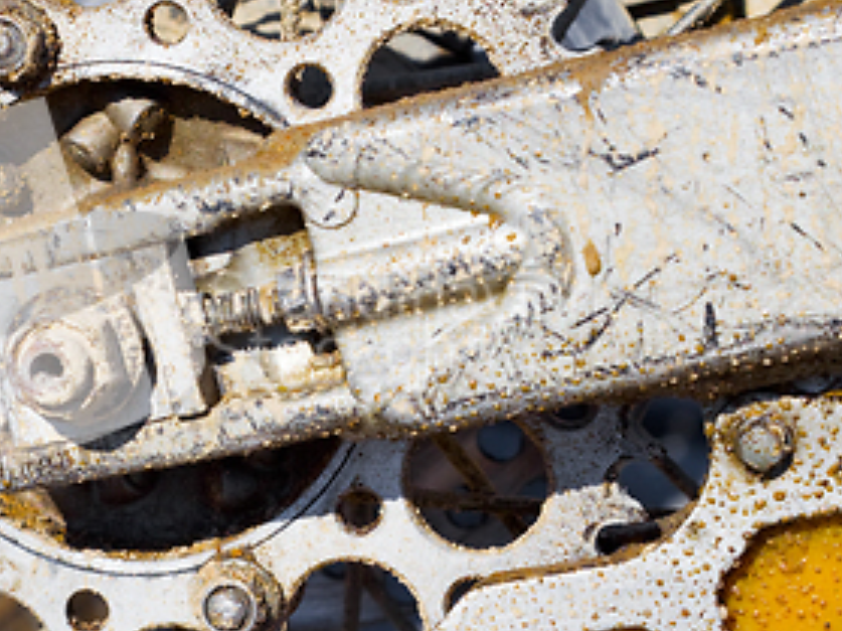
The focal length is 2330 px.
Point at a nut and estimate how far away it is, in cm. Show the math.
Pixel: (79, 366)
Endpoints: (7, 366), (146, 366)
Apparent size = 146 - 7 = 139 px
True size ≈ 3.0 cm
Distance = focal length · true size / apparent size = 2330 · 3.0 / 139 = 50.3 cm
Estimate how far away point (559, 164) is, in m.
0.47
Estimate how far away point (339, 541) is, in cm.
53.8
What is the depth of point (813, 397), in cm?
48.6
